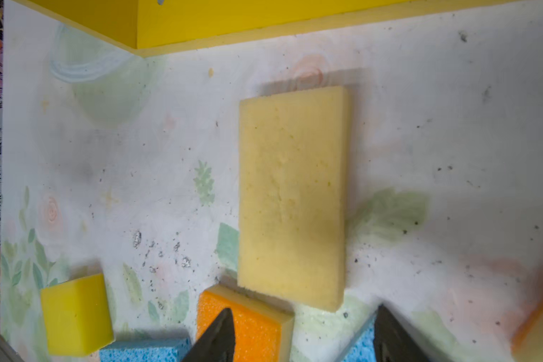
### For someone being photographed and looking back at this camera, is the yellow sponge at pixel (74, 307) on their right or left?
Right.

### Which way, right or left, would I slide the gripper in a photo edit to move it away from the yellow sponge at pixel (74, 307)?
Right.

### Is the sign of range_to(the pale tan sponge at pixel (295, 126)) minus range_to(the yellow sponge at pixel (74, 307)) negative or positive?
Negative.

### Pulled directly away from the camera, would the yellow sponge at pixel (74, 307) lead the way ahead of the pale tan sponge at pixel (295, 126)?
Yes.

